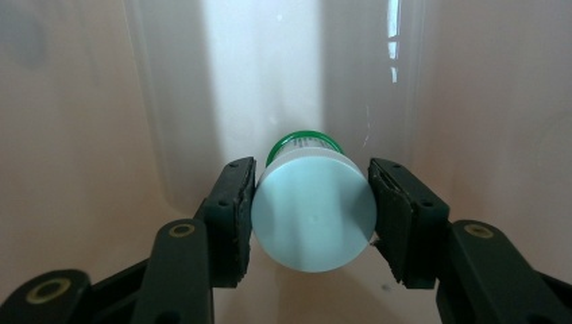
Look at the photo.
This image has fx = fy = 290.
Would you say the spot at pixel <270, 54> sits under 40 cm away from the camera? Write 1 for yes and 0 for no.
1
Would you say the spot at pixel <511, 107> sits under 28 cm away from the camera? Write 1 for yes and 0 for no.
1
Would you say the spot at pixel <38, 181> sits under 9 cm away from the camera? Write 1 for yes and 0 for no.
0
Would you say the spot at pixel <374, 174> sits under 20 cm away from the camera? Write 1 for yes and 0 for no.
1
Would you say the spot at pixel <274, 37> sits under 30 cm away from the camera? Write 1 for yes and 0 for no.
1
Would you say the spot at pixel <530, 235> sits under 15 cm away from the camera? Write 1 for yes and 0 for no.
0
